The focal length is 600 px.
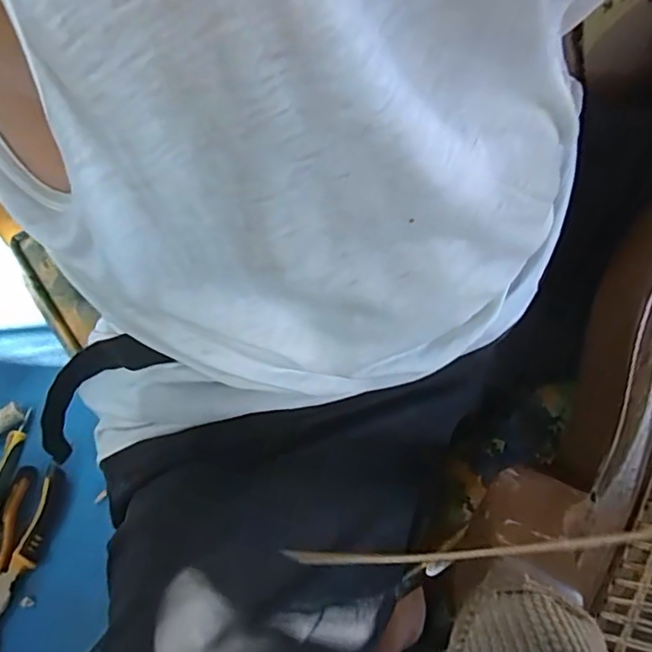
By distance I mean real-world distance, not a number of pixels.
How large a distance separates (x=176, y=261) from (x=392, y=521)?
23.6 centimetres

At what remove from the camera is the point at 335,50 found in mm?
168

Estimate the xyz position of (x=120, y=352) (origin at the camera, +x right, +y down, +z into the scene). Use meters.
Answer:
(-0.124, 0.016, 0.353)

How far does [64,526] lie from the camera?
0.604 metres

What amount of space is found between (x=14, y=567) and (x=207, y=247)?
500 mm

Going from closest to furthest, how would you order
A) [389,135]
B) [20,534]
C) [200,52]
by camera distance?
[200,52] < [389,135] < [20,534]

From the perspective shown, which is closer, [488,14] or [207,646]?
[488,14]

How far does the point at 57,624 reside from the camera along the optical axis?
567 mm

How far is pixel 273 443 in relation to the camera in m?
0.366

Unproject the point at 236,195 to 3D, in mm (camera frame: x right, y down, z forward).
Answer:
(-32, -47, 215)

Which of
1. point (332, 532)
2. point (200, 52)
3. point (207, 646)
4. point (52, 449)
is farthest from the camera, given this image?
point (52, 449)

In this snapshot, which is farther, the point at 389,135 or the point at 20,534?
the point at 20,534

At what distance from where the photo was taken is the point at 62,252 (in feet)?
0.847

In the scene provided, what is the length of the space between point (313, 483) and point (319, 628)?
0.083m

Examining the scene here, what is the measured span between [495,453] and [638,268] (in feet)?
0.530

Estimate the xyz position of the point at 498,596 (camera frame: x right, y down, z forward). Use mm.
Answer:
(68, 107, 237)

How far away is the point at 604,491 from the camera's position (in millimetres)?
394

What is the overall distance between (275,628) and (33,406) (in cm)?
45.4

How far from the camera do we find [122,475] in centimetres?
38.5

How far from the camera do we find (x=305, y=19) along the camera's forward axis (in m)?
0.158

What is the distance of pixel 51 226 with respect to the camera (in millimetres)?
259

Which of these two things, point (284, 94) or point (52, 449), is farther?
point (52, 449)

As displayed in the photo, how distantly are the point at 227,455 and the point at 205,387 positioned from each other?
0.150 ft
